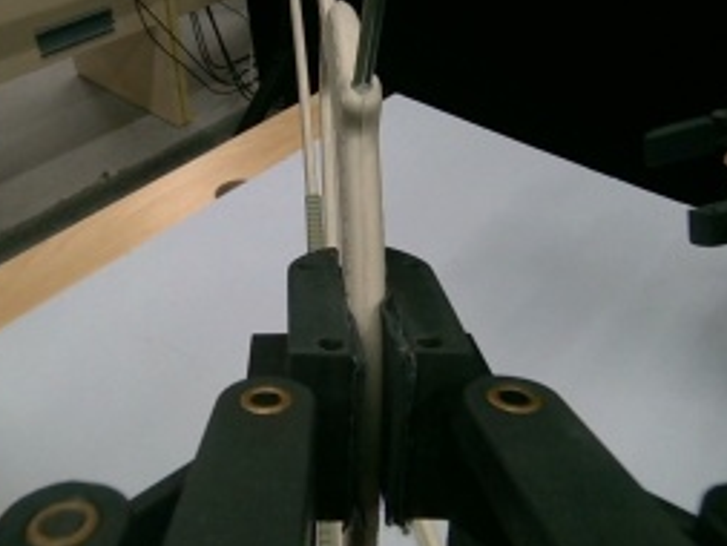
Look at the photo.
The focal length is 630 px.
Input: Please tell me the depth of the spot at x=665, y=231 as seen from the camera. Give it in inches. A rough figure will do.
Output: 23in.
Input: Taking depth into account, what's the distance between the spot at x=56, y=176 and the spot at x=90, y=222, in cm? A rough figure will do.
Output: 119cm.
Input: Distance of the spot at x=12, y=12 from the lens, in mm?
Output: 1303mm.
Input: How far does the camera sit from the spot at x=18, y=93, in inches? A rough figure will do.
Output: 76in.
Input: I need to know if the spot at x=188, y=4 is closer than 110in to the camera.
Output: Yes.
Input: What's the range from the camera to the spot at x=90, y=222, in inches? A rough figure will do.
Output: 23in.
